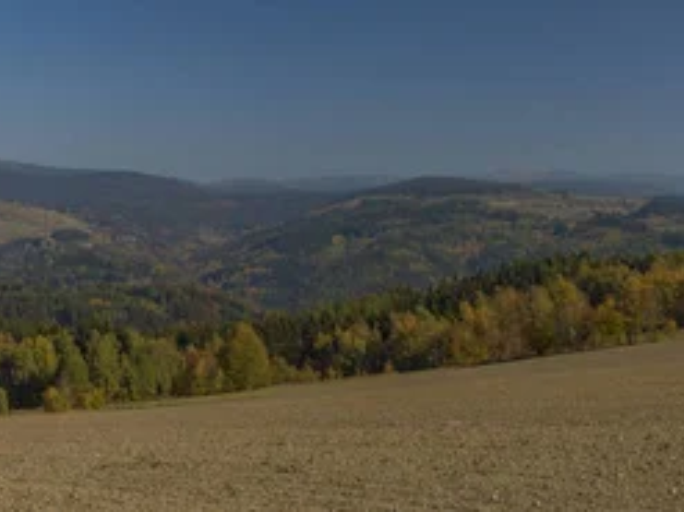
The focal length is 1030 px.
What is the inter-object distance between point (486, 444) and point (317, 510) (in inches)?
380

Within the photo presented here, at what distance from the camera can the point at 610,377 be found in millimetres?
53630

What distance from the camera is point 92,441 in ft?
119

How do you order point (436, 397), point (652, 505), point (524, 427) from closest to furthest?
point (652, 505) < point (524, 427) < point (436, 397)

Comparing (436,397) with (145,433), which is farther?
(436,397)

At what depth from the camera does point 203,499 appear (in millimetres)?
23508

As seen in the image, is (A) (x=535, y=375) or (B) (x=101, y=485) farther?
(A) (x=535, y=375)

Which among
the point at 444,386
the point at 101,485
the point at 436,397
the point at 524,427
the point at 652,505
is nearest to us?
the point at 652,505

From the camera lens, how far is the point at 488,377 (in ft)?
219

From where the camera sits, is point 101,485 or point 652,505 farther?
point 101,485

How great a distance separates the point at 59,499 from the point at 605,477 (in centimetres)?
1251

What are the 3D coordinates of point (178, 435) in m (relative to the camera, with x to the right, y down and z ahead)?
(-5.88, 6.48, 36.79)

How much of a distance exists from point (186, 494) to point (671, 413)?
17.9m

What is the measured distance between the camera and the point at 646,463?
84.7 ft

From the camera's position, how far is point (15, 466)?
29855mm

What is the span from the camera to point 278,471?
89.3ft

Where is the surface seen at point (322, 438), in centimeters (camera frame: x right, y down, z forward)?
(-67, 592, 3378)

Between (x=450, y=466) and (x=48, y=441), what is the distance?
56.9ft

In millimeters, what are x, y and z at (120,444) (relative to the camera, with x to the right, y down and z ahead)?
(-7593, 6475, 34822)

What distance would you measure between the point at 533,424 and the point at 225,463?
10687 mm

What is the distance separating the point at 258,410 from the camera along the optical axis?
48580 mm

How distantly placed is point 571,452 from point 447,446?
360 centimetres

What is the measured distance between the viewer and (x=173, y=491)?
24.8 meters
